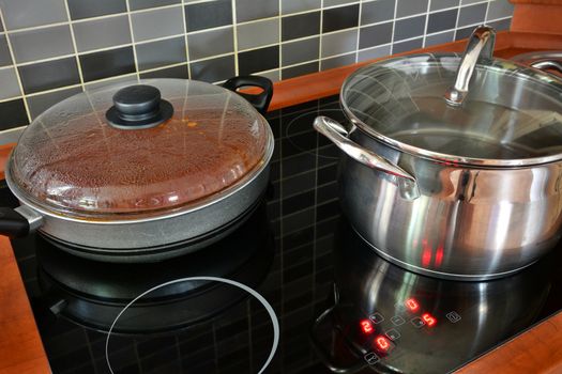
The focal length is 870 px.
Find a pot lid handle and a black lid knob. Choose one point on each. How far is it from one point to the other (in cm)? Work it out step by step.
Pot lid handle: at (470, 61), depth ≈ 89.2 cm
Black lid knob: at (138, 108), depth ≈ 89.9 cm
Gap across the image ≈ 34.3 cm
Depth gap = 89.9 − 89.2 = 0.7 cm
Total distance = √(gap across the image² + depth gap²) = √(34.3² + 0.7²) = 34.3 cm
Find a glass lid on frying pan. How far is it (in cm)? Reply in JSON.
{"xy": [140, 150], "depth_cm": 88.0}
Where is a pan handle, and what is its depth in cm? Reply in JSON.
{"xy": [366, 156], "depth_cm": 80.9}
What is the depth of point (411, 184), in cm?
82.2
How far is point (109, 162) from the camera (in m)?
0.868
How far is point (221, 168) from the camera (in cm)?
88.0
